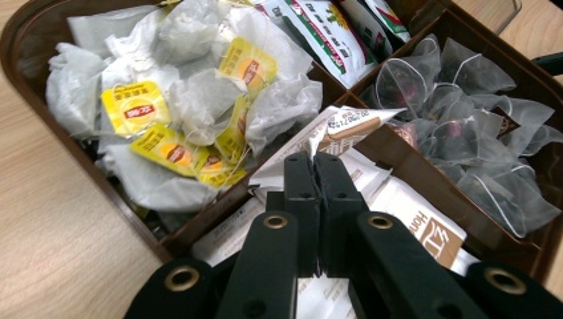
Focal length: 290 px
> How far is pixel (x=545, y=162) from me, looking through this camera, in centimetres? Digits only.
19.8
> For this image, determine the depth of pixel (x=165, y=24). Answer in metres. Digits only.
0.152
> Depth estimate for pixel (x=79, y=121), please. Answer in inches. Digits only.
5.2
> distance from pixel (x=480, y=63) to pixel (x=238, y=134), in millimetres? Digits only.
184
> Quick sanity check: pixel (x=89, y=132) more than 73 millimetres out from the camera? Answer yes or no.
yes
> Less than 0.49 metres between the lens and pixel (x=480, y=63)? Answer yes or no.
yes
